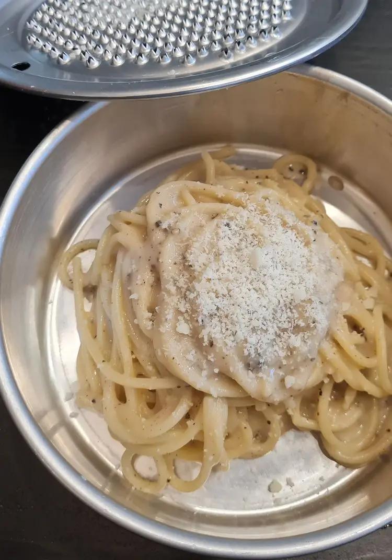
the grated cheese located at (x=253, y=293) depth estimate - 19.0 cm
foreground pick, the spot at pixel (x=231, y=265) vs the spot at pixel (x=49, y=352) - the spot at pixel (x=231, y=265)
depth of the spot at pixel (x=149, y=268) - 20.2 cm
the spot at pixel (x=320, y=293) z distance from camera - 19.8 cm
